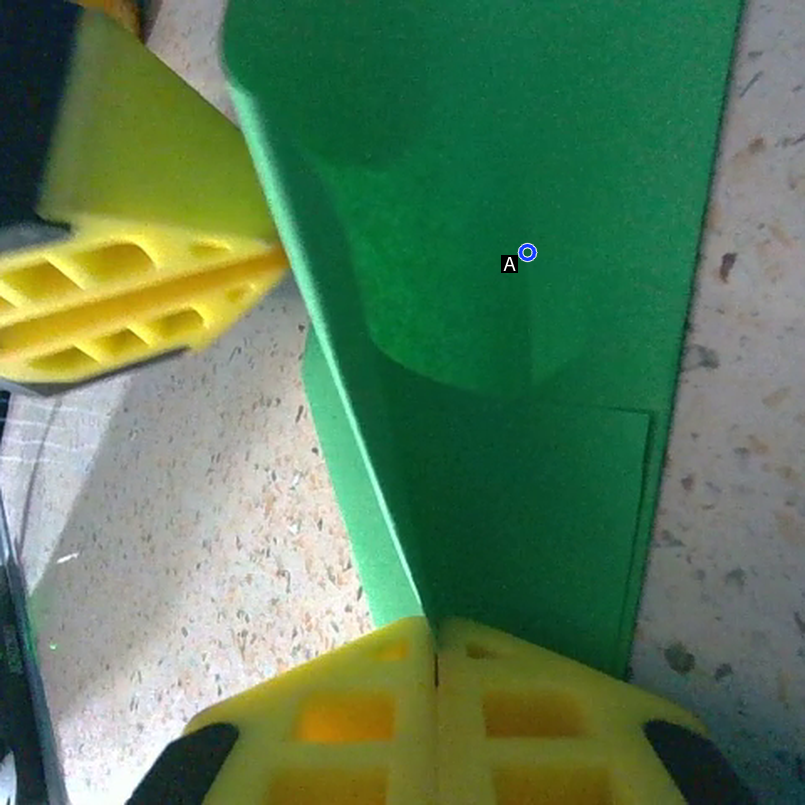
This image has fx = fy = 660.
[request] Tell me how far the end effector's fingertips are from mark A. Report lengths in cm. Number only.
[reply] 6.0
